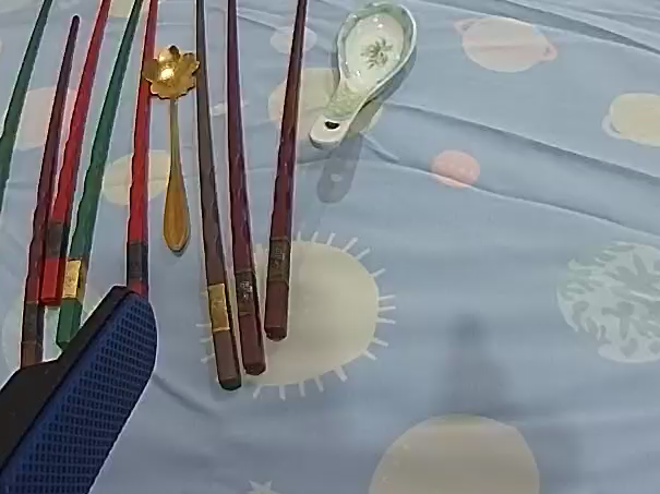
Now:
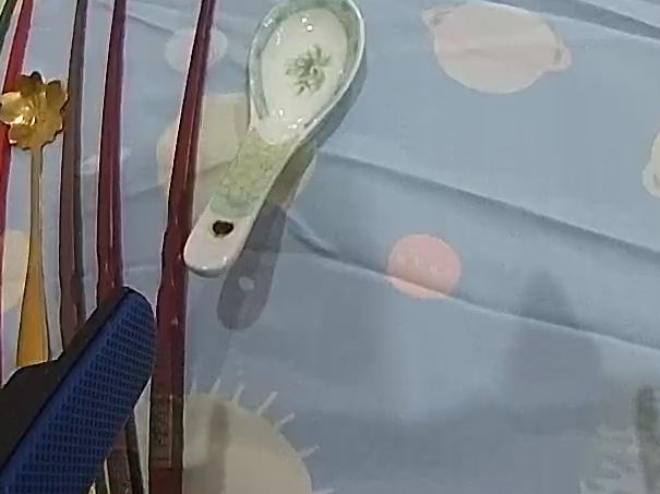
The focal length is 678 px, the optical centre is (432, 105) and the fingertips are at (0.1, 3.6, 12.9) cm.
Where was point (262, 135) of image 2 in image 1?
[349, 86]
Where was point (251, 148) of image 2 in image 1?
[342, 94]
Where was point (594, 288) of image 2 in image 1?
[569, 184]
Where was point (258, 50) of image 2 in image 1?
[343, 38]
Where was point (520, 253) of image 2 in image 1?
[521, 163]
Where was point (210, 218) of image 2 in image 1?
[321, 121]
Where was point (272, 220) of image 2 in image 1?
[354, 140]
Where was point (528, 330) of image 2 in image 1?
[525, 207]
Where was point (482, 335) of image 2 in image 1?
[494, 208]
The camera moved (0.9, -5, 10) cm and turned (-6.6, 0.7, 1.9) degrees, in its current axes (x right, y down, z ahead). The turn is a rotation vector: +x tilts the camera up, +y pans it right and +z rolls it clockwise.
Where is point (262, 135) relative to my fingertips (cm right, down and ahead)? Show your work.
Match in image 1: (349, 86)
Lens distortion: small
With the camera's turn undone = (349, 86) rotated by (6.6, -0.7, -1.9) degrees = (338, 10)
Shift in y = 10 − 135 = -125 px
Pixels from centre = 10 − 105 = -95 px
Depth = (focal length × move down − pixels from centre × move ahead) ÷ shift = (678 × (-5) − (-95) × 10) ÷ (-125) = (-3390 − (-950)) ÷ (-125) = -2440 ÷ (-125) = 19.5 cm
Right of the camera = (x − centre x) × depth ÷ focal length = (262 − 432) × 19.5 ÷ 678 = -4.9 cm
Down from the camera = (y − centre y) × depth ÷ focal length = (135 − 105) × 19.5 ÷ 678 = 0.9 cm
From the fingertips = (right, down, depth) − fingertips = (-4.9, 0.9, 19.5) − (0.1, 3.6, 12.9) = (-5.0, -2.7, 6.6) cm
Between the fingers? no
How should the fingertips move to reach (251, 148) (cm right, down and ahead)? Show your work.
Match in image 1: (342, 94)
Lens distortion: small
With the camera's turn undone = (342, 94) rotated by (6.6, -0.7, -1.9) degrees = (331, 18)
Shift in y = 18 − 148 = -130 px
Pixels from centre = 18 − 105 = -87 px
Depth = (focal length × move down − pixels from centre × move ahead) ÷ shift = (678 × (-5) − (-87) × 10) ÷ (-130) = (-3390 − (-870)) ÷ (-130) = -2520 ÷ (-130) = 19.4 cm
Right of the camera = (x − centre x) × depth ÷ focal length = (251 − 432) × 19.4 ÷ 678 = -5.2 cm
Down from the camera = (y − centre y) × depth ÷ focal length = (148 − 105) × 19.4 ÷ 678 = 1.2 cm
From the fingertips = (right, down, depth) − fingertips = (-5.2, 1.2, 19.4) − (0.1, 3.6, 12.9) = (-5.3, -2.4, 6.5) cm
Between the fingers? no
